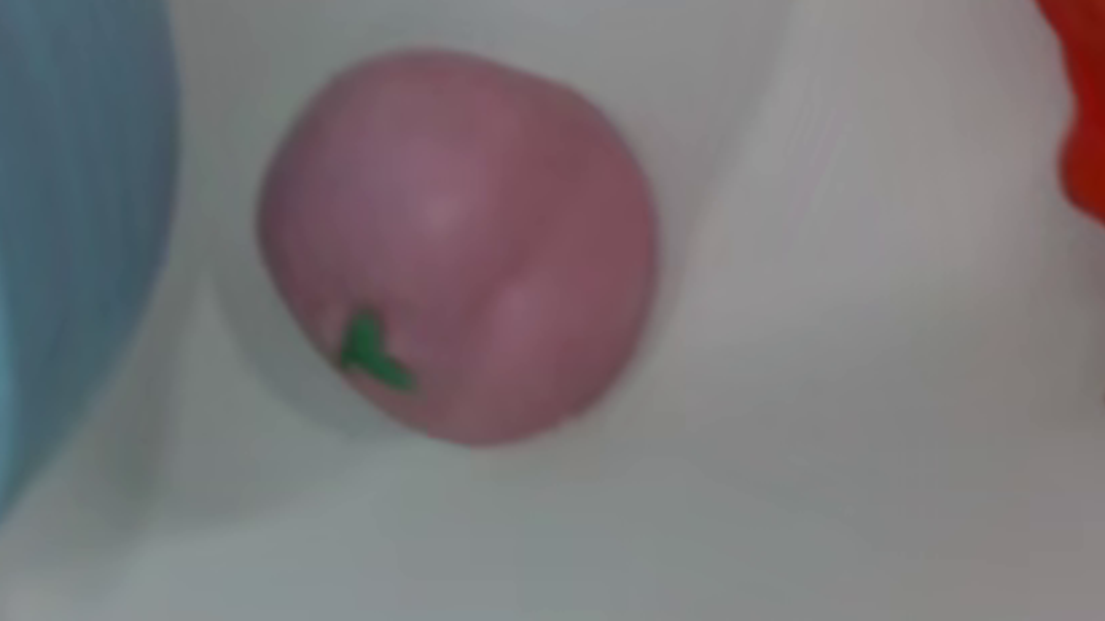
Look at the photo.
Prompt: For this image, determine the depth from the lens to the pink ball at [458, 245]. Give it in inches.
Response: It's about 9 in away.

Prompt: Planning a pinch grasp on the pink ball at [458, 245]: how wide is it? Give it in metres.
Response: Close to 0.06 m.

